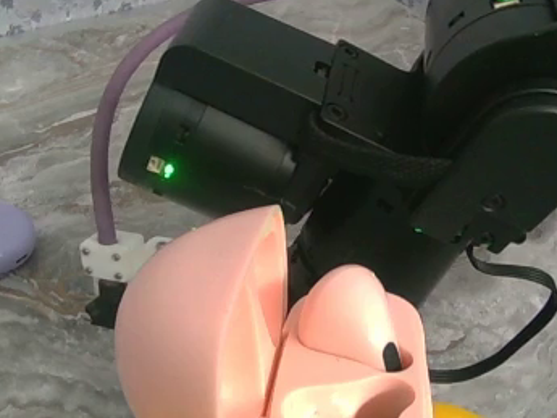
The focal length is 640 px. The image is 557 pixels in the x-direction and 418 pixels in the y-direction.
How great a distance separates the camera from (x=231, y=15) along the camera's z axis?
209mm

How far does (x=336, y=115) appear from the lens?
198mm

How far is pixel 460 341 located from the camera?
422 millimetres

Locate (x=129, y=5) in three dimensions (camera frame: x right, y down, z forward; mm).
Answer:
(-152, -209, 666)

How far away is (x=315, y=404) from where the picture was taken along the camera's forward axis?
7.7 centimetres

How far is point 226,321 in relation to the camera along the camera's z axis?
0.210ft

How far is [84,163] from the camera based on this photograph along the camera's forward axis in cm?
47.4

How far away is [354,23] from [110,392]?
51.0cm

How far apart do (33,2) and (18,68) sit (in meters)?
0.091

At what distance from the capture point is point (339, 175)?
0.224 metres

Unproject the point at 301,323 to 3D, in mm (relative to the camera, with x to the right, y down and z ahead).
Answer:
(3, 16, 88)

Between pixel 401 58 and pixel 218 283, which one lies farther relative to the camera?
pixel 401 58

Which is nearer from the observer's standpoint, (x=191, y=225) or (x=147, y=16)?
(x=191, y=225)

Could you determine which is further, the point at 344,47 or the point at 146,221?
the point at 146,221

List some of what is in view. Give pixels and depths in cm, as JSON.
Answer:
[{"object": "lid", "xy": [196, 339], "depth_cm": 6.3}]

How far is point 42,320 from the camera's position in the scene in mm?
377

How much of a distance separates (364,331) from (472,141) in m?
0.096
